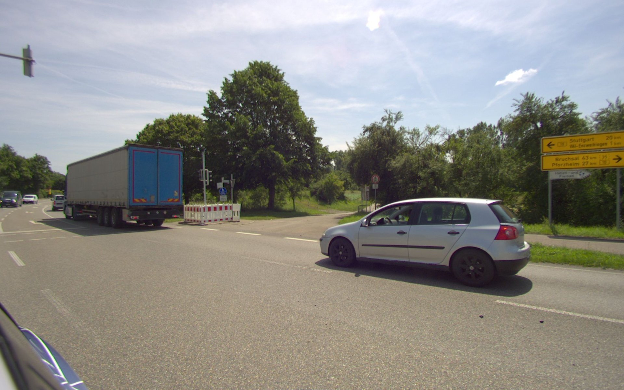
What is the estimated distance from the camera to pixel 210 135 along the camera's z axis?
28.1m

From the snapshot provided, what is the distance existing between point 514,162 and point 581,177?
14.2 ft

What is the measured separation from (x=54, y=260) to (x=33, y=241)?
527 centimetres

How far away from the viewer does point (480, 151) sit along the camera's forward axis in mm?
16155

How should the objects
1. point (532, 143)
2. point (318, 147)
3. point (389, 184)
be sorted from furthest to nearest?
point (318, 147)
point (389, 184)
point (532, 143)

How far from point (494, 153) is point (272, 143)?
17367mm

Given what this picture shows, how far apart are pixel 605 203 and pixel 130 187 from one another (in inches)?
819

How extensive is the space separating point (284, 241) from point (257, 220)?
11996mm

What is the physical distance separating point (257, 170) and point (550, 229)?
2506cm

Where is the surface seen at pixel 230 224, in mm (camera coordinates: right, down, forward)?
(-4558, 1766, 19395)

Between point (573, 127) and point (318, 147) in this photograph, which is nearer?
point (573, 127)

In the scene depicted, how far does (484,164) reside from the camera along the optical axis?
1625cm

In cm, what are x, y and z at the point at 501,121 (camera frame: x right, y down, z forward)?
(1077, -393, 1800)

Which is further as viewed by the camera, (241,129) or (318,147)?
(318,147)

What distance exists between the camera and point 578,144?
468 inches

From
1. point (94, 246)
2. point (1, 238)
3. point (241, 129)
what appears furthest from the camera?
point (241, 129)

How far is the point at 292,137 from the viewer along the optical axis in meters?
34.2

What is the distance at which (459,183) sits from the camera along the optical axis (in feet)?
65.3

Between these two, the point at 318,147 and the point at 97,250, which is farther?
the point at 318,147

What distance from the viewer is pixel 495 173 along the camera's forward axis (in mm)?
15142

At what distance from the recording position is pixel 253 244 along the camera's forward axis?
10.9m

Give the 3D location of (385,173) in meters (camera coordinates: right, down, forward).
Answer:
(5.73, -1.45, 23.60)

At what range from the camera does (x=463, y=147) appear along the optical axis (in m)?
19.6
